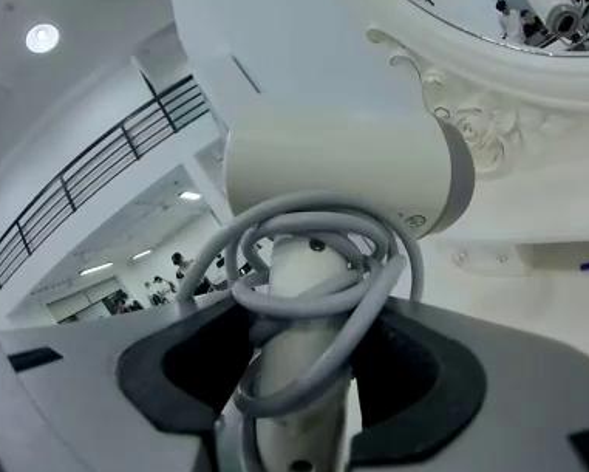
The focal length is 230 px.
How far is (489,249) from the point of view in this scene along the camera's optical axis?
25.7cm

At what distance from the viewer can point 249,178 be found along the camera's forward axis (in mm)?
100

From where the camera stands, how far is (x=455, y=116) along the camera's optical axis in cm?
27.7

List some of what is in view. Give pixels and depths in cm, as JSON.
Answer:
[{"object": "barrel", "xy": [345, 171], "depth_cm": 9.5}]

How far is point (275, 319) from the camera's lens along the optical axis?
0.102 metres

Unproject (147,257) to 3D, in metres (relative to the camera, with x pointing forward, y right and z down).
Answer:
(5.517, -3.682, 0.678)

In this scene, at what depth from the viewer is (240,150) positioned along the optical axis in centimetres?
9.6

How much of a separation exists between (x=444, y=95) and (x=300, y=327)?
36.8 cm

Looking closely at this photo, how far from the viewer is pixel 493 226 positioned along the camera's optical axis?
0.795 ft

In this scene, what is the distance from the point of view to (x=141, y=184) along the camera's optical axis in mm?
3167

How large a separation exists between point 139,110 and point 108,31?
173.3 centimetres

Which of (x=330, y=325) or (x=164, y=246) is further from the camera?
(x=164, y=246)

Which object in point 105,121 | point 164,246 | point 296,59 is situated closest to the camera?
point 296,59

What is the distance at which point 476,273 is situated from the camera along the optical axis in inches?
12.06

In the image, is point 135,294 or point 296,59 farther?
point 135,294

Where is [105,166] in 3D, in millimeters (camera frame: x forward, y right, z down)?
(3178, -3152, -986)

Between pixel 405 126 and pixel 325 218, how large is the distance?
57 mm

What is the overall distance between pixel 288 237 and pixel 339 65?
525 millimetres
